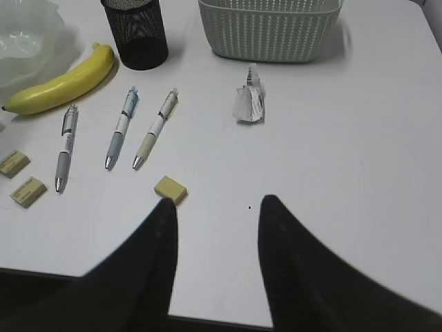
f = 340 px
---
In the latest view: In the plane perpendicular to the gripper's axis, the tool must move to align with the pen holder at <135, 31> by eleven centimetres left and three centimetres up.
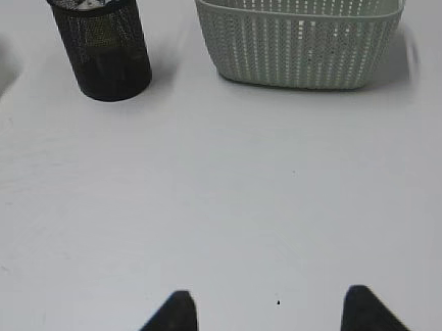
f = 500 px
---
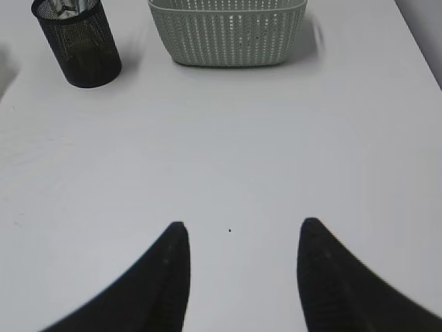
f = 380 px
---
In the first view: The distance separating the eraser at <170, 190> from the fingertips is twenty-seven centimetres.
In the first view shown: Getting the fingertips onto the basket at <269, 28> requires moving eight centimetres right, three centimetres up and forty centimetres forward.
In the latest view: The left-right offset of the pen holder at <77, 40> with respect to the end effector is twenty centimetres left.
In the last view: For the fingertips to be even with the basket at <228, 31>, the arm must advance forty-one centimetres.
